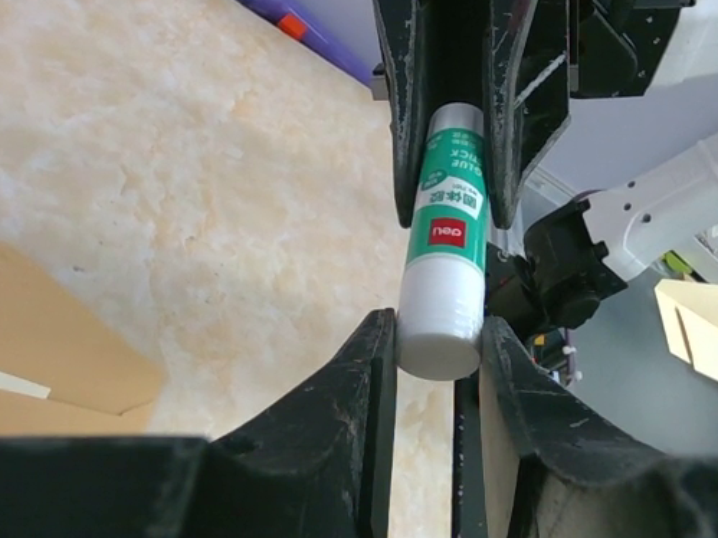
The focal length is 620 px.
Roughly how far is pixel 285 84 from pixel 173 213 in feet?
0.734

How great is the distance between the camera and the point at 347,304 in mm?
522

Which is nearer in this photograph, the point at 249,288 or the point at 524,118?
the point at 524,118

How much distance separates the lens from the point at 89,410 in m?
0.371

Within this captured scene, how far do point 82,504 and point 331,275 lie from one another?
49.6 cm

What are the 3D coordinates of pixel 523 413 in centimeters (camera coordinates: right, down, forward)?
(2.3, 2.0, 8.5)

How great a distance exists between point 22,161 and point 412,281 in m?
0.377

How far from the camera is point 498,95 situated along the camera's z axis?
0.546 feet

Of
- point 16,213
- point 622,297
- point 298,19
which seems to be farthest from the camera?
point 622,297

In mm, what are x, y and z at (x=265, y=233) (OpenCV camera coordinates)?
(-73, -29, 513)

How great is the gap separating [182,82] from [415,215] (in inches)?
17.73

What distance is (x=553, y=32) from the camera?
20.1cm

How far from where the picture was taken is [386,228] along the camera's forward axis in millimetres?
601

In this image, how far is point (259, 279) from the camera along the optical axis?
0.486m

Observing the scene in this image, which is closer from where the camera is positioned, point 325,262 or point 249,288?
point 249,288

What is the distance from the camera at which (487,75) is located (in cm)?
17.0

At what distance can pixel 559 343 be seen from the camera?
653mm

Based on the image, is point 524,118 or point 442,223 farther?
point 524,118

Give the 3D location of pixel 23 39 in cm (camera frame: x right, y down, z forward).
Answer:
(-24.5, -16.9, 48.4)

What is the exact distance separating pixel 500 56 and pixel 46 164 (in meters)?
0.366

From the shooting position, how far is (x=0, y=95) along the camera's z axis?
0.449m

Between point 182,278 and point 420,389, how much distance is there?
20.8 cm

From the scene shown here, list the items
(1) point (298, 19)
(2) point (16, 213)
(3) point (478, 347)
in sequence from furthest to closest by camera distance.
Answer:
(1) point (298, 19)
(2) point (16, 213)
(3) point (478, 347)
